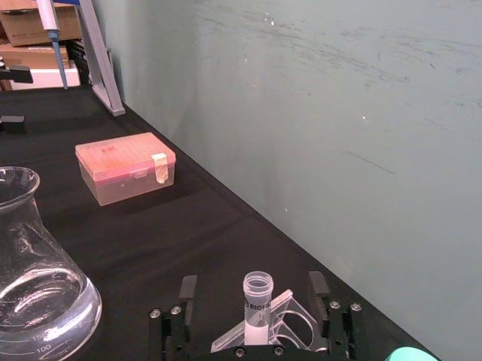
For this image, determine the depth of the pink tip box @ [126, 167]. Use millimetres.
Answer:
384
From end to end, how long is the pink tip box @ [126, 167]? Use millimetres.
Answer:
128
